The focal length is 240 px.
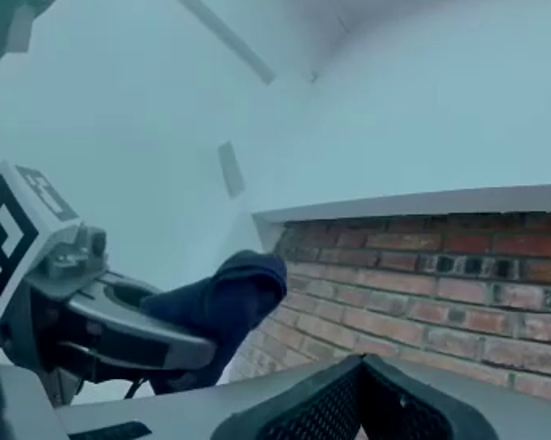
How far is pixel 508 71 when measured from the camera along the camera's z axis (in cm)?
37.9

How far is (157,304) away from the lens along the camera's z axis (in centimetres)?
17.3

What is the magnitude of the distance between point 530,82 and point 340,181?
1.863 ft

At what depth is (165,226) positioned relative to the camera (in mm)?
973

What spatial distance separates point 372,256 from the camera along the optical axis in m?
0.626

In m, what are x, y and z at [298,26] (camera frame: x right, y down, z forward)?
(0.067, -1.208, 1.325)

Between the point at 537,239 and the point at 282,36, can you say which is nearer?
the point at 537,239

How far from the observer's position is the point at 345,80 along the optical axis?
3.446 ft

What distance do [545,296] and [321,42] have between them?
1.786 metres

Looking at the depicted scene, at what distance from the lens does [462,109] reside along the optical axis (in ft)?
1.471

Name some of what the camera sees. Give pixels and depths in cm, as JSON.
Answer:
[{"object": "cloth", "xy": [218, 298], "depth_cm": 16.7}]

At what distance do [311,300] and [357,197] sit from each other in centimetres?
36.0

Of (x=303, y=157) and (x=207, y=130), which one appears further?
(x=207, y=130)

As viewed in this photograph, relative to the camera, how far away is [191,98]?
1068 millimetres

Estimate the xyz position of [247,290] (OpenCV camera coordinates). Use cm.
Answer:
(-2.0, 4.8, 16.7)

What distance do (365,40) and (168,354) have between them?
1657 millimetres

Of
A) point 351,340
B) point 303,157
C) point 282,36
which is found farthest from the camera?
point 282,36

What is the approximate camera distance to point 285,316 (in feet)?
2.608
